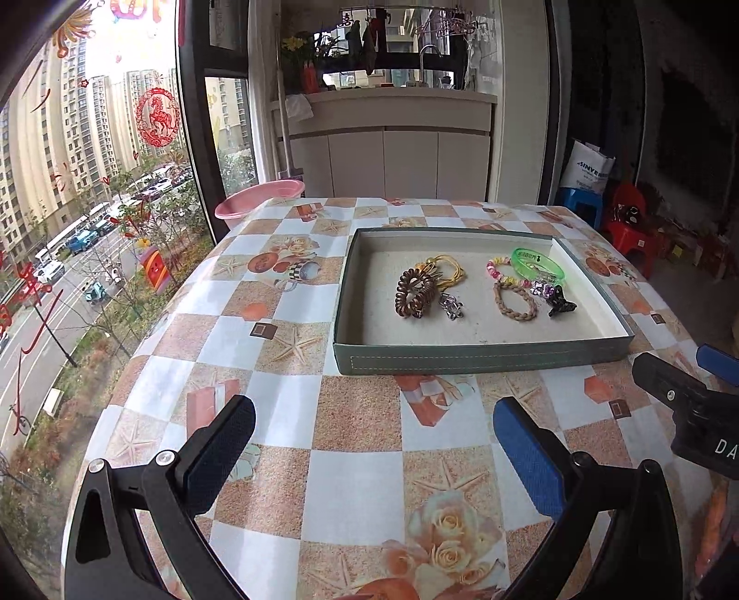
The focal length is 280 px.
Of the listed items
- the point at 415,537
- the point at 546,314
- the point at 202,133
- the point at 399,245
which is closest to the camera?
the point at 415,537

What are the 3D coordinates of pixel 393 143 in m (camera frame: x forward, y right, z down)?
(1.294, 0.110, -0.903)

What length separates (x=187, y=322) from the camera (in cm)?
27.1

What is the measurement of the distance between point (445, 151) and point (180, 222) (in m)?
1.32

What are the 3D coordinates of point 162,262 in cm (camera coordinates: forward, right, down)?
(81.4, -75.9, -19.2)

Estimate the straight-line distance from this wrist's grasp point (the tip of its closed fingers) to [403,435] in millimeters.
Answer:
79

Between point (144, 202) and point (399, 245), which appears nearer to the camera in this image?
point (399, 245)

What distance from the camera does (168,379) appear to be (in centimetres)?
21.3

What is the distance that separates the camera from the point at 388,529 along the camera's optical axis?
138 millimetres

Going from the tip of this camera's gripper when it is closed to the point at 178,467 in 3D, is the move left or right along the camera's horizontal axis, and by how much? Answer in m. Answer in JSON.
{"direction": "left", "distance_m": 0.055}

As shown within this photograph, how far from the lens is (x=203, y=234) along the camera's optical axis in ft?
3.50

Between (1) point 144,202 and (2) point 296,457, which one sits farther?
(1) point 144,202

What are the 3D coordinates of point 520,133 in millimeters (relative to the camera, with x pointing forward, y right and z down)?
(1070, 742, -917)

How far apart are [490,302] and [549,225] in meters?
0.31

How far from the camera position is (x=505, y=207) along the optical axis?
0.52 meters

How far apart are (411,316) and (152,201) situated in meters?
1.00

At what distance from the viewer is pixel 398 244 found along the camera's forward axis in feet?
1.23

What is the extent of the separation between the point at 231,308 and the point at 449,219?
14.91 inches

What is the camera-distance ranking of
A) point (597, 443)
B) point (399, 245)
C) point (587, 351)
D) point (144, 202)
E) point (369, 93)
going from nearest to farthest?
point (597, 443)
point (587, 351)
point (399, 245)
point (144, 202)
point (369, 93)

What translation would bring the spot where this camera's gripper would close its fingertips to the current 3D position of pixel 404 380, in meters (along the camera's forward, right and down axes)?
(0.095, 0.026, 0.017)

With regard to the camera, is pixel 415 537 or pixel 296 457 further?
pixel 296 457

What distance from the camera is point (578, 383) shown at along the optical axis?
0.20m

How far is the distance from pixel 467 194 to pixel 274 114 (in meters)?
1.16

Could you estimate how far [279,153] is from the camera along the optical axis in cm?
133.4

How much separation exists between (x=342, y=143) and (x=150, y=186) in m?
0.98

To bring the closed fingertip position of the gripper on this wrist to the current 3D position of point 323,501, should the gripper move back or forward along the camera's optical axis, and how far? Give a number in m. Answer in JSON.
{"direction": "forward", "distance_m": 0.022}

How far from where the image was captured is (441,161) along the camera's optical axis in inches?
52.82
